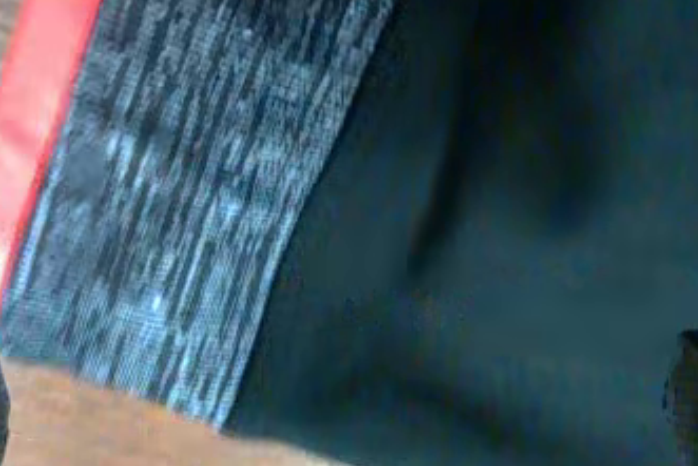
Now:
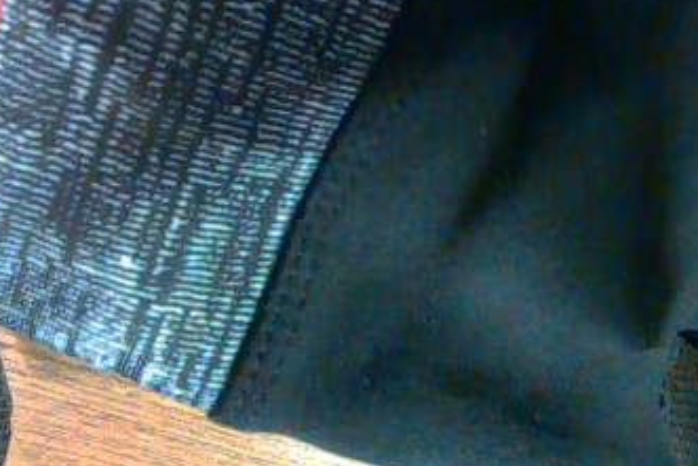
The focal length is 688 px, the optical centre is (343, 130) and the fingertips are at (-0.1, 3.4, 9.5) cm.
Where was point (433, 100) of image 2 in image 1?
[381, 167]
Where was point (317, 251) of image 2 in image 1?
[300, 288]
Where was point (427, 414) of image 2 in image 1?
[398, 420]
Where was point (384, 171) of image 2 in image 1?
[349, 223]
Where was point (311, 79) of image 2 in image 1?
[290, 152]
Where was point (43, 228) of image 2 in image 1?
[91, 282]
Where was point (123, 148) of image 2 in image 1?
[153, 214]
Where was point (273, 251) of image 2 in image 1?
[267, 288]
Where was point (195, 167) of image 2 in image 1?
[207, 225]
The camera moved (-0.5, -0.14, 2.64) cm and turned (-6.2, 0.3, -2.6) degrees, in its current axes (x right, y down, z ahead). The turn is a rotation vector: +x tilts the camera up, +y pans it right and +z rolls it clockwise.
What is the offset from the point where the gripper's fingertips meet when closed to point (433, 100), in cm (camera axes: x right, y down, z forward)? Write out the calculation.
Match in image 1: (381, 167)
Lens distortion: small
Without the rotation = (381, 167) rotated by (6.2, -0.3, 2.6) degrees = (377, 94)
Shift in x = 377 - 433 = -56 px
Pixels from centre = 377 - 343 = 34 px
Depth = (focal length × move right - pixels from centre × move ahead) / shift = (688 × (-0.5) - 34 × 2.64) / (-56) = (-344 - 89.76) / (-56) = -433.76 / (-56) = 7.7 cm
Right of the camera = (x - centre x) × depth / focal length = (433 - 343) × 7.7 / 688 = 1.0 cm
Down from the camera = (y - centre y) × depth / focal length = (100 - 130) × 7.7 / 688 = -0.3 cm
Offset = (right, down, depth) - fingertips = (1.0, -0.3, 7.7) - (-0.1, 3.4, 9.5) = (1.1, -3.7, -1.8) cm
Between the fingers? no
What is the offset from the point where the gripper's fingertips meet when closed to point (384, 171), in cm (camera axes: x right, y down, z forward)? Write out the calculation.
Match in image 1: (349, 223)
Lens distortion: small
Without the rotation = (349, 223) rotated by (6.2, -0.3, 2.6) degrees = (343, 148)
Shift in x = 343 - 384 = -41 px
Pixels from centre = 343 - 343 = 0 px
Depth = (focal length × move right - pixels from centre × move ahead) / shift = (688 × (-0.5) - 0 × 2.64) / (-41) = (-344 - 0) / (-41) = -344 / (-41) = 8.4 cm
Right of the camera = (x - centre x) × depth / focal length = (384 - 343) × 8.4 / 688 = 0.5 cm
Down from the camera = (y - centre y) × depth / focal length = (171 - 130) × 8.4 / 688 = 0.5 cm
Offset = (right, down, depth) - fingertips = (0.5, 0.5, 8.4) - (-0.1, 3.4, 9.5) = (0.6, -2.9, -1.1) cm
Between the fingers? no
